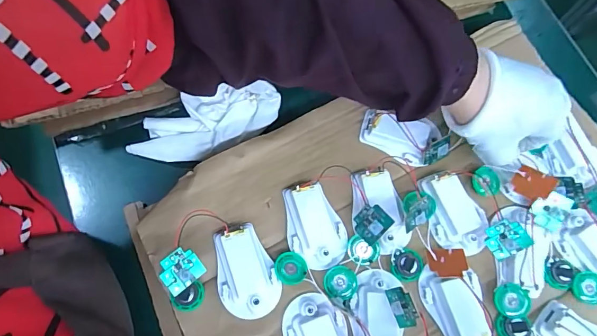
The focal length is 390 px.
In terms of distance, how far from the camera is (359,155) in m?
0.393

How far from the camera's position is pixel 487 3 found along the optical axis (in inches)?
18.86

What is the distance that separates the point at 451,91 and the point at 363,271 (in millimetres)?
167

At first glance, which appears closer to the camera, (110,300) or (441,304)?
(110,300)

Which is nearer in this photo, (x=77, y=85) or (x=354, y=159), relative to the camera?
(x=77, y=85)

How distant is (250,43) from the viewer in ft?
0.802

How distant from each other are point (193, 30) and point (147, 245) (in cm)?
19.7

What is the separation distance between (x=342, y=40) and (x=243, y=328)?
9.52 inches

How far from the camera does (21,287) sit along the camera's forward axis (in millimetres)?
210

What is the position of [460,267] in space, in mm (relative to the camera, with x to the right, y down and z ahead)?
(138, 86, 343)

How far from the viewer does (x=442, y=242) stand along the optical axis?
0.365 meters

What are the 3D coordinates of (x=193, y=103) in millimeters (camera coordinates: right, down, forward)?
(-111, -67, 411)

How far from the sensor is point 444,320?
34.0 centimetres

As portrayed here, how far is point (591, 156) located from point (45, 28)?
452 millimetres

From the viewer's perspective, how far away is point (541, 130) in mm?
323

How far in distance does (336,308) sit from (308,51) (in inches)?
8.32

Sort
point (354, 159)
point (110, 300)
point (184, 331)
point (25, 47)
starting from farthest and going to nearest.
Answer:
1. point (354, 159)
2. point (184, 331)
3. point (110, 300)
4. point (25, 47)

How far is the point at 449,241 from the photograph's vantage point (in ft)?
1.190

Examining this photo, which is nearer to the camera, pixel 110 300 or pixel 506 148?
pixel 110 300

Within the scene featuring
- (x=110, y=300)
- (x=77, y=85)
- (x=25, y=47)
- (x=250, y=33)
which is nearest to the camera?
(x=25, y=47)

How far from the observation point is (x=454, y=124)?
33.1 cm

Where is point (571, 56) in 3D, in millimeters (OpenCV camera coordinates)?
(318, -129, 485)

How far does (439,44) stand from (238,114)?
0.684ft
